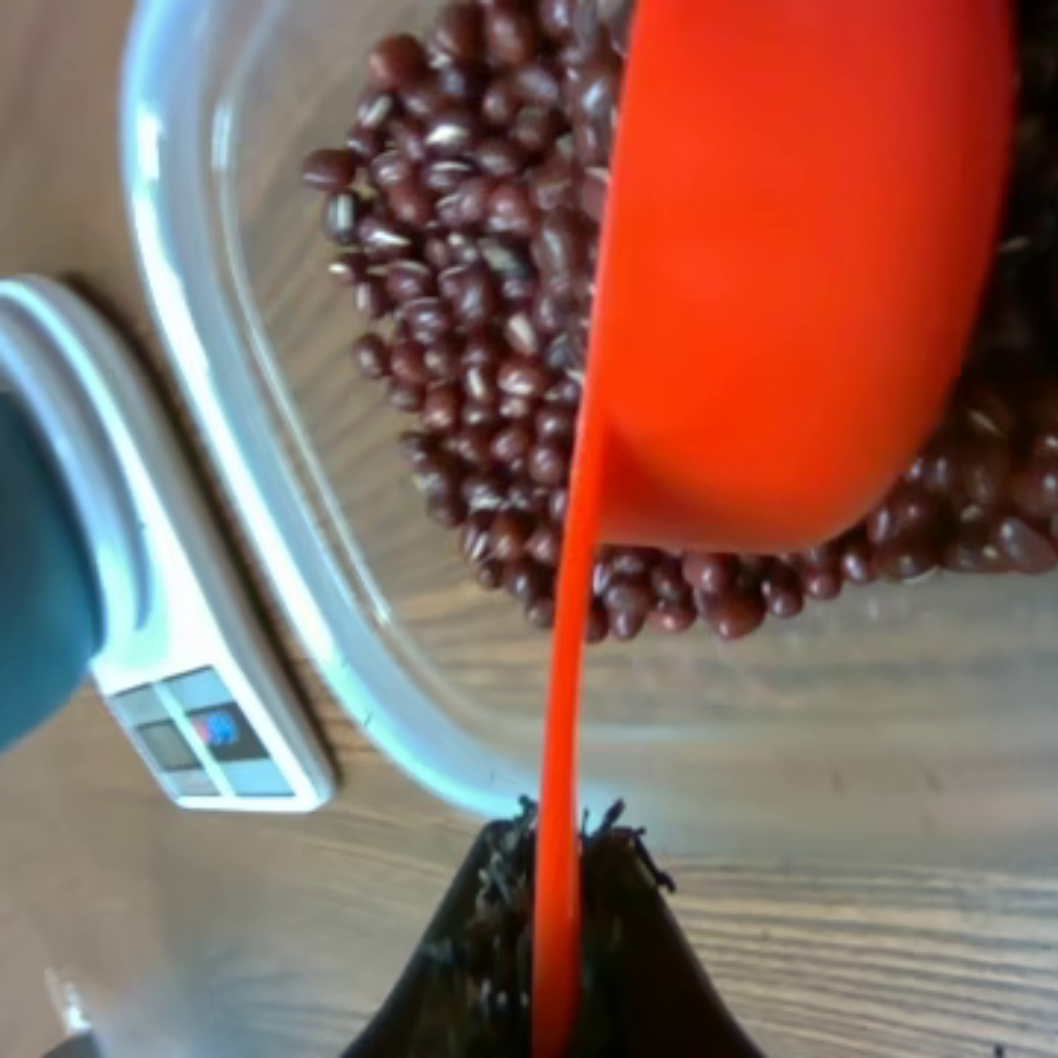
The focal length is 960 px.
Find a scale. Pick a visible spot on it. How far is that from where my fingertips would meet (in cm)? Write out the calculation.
Where the fingertips would meet: pixel (573, 875), depth: about 9.5 cm
Scale: pixel (189, 677), depth: about 34.6 cm
Forward = object depth - fingertip depth = 34.6 - 9.5 = 25.1 cm
Right of the fingertips: about -14.0 cm
Down from the fingertips: about 2.1 cm
Distance = sqrt(forward^2 + right^2 + down^2) = sqrt(25.1^2 + (-14.0)^2 + 2.1^2) = 28.8 cm
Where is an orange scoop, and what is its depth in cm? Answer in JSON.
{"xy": [809, 171], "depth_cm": 8.3}
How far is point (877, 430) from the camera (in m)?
0.09
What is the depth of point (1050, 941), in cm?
16.1
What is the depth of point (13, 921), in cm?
100.1
